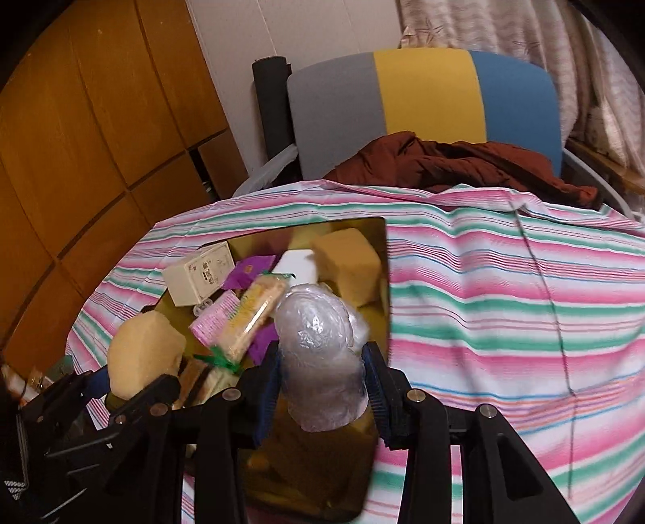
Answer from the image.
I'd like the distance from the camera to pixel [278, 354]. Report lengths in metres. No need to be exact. 0.10 metres
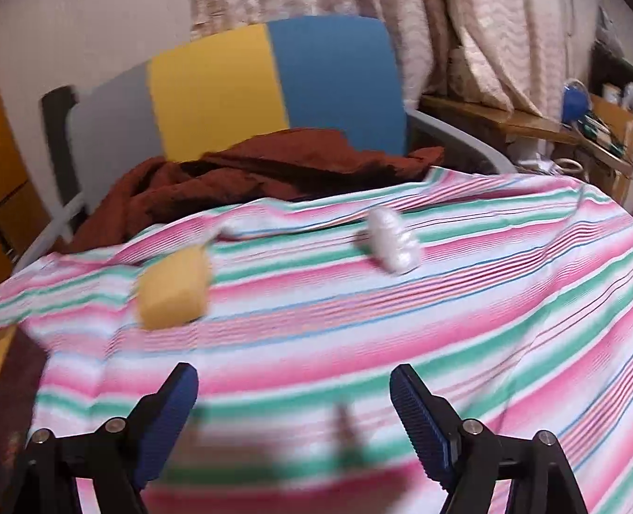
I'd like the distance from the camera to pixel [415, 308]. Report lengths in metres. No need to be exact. 0.22 metres
